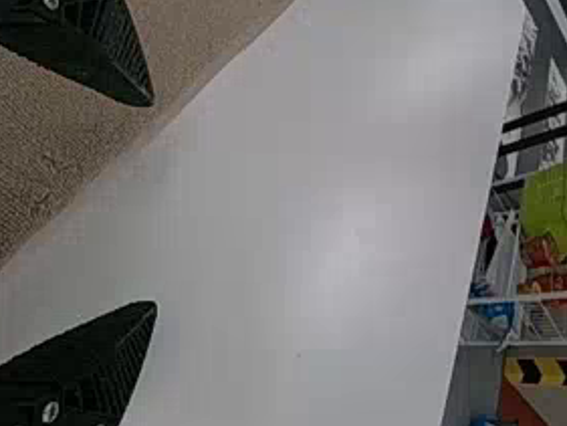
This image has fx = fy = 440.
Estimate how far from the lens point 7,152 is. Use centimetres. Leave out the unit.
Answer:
22.3
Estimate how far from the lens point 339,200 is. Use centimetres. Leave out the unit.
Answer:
36.9
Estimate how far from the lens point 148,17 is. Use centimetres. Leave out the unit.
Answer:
28.3
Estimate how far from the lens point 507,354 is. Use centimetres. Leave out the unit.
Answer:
211.9
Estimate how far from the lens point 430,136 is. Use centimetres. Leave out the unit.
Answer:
49.2
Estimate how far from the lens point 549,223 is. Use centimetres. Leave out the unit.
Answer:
157.3
